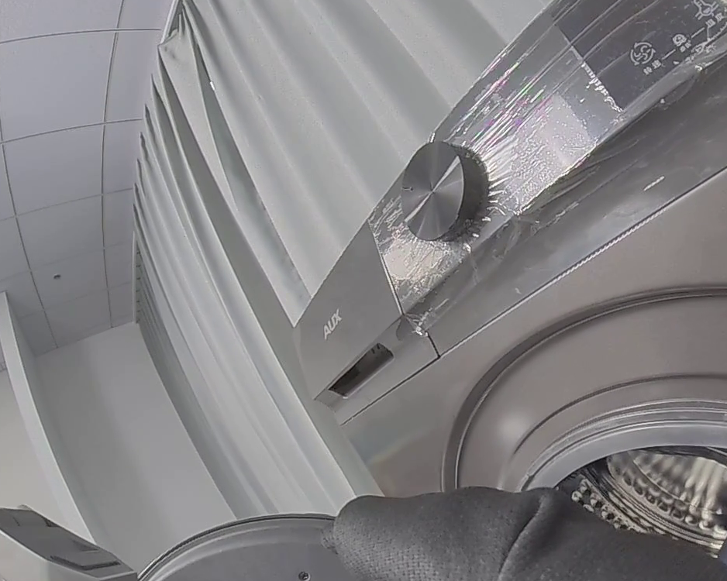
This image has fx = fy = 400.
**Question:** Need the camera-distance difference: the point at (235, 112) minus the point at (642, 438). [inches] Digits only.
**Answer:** 55.8

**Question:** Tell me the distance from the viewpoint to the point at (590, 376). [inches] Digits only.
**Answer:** 8.0

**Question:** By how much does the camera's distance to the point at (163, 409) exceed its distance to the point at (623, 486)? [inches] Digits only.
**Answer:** 128.7

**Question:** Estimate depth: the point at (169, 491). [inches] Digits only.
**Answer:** 132.5

